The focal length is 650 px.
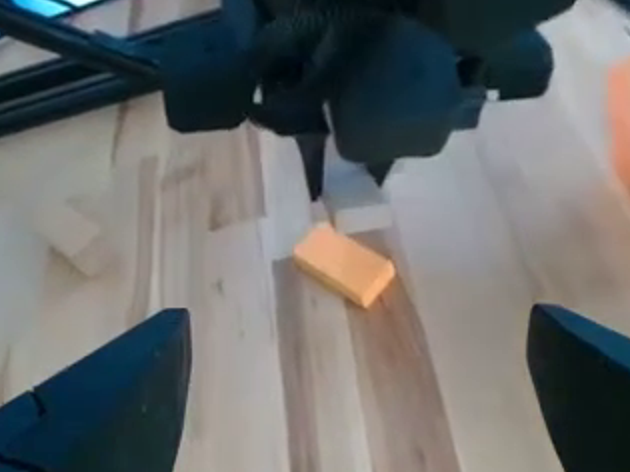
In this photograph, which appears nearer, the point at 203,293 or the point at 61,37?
the point at 203,293

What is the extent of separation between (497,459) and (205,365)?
18.0cm

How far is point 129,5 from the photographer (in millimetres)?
702

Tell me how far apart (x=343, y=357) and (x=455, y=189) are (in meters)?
0.14

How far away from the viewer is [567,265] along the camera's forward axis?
15.31 inches

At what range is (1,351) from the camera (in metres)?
0.45

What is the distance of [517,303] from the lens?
1.254 ft

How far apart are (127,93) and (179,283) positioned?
0.759 ft

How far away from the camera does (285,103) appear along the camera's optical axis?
286 millimetres

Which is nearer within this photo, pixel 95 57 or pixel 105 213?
pixel 105 213

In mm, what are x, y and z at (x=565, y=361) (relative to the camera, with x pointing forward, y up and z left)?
(94, -18, -36)

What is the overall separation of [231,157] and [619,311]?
300 mm

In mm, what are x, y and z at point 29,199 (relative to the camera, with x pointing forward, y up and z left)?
(546, 32, 244)

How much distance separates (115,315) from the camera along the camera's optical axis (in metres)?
0.45

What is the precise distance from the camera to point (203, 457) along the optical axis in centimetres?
37.1

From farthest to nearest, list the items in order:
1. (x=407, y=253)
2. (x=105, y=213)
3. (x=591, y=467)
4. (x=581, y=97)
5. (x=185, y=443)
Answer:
(x=105, y=213) → (x=581, y=97) → (x=407, y=253) → (x=185, y=443) → (x=591, y=467)

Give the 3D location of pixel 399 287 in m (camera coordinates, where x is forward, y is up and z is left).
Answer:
(0.408, -0.032, -0.052)

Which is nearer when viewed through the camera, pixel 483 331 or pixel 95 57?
pixel 483 331

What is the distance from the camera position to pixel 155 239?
0.48m

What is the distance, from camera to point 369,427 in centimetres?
35.9

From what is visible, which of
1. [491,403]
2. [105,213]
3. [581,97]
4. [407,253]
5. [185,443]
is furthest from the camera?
[105,213]

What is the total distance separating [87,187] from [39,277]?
89mm

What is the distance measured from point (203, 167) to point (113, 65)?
0.14 m
